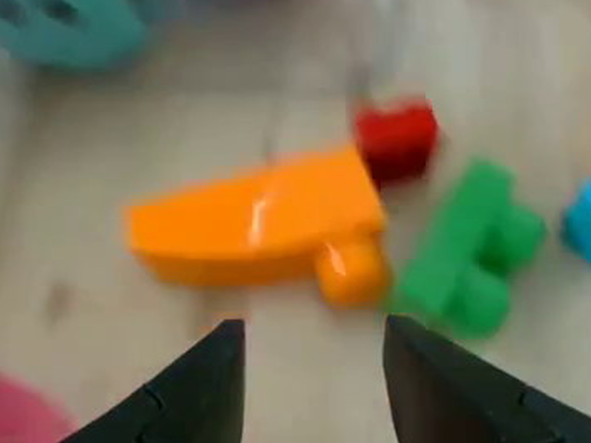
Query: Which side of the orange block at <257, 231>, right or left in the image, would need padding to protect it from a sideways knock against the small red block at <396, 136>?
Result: Right
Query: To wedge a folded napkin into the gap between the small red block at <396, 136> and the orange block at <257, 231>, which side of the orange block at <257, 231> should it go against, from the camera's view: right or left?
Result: Right
